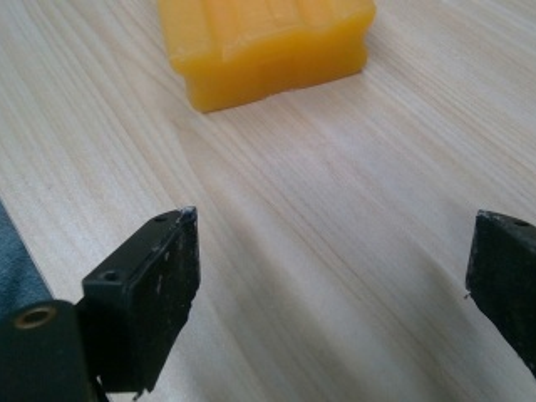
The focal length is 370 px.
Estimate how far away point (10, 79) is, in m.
0.159
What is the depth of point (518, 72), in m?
0.150
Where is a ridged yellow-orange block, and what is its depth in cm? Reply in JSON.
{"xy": [255, 47], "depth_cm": 12.4}
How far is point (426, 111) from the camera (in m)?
0.144
